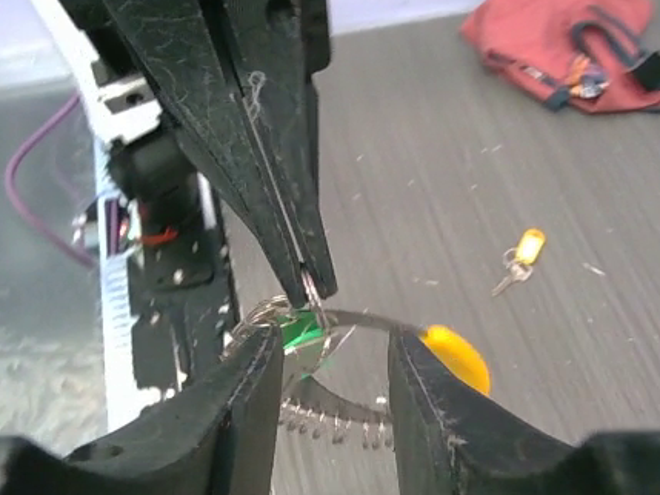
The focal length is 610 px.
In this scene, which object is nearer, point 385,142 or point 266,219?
point 266,219

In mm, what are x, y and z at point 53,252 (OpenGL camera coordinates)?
(-300, -6, -660)

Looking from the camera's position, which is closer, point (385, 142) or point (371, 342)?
point (371, 342)

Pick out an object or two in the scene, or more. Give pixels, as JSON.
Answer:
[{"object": "coil", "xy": [337, 425]}, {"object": "green key", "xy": [302, 332]}, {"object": "orange segment", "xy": [457, 357]}]

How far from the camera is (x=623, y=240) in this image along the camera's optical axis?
0.648m

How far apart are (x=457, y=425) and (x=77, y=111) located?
78.9 centimetres

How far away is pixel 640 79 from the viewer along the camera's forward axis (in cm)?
72.5

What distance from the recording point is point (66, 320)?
2.020 ft

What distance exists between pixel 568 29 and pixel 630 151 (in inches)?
7.02

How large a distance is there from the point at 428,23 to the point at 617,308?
0.466 metres

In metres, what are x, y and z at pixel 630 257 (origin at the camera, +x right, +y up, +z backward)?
(0.321, -0.011, -0.636)

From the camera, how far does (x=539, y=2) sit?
796 mm

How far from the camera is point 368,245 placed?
65.4 centimetres

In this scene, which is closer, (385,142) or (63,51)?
(63,51)

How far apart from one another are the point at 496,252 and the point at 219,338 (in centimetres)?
30.4

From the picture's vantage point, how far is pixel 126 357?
1.946 ft

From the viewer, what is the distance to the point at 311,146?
0.541 ft

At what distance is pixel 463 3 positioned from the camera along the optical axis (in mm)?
899
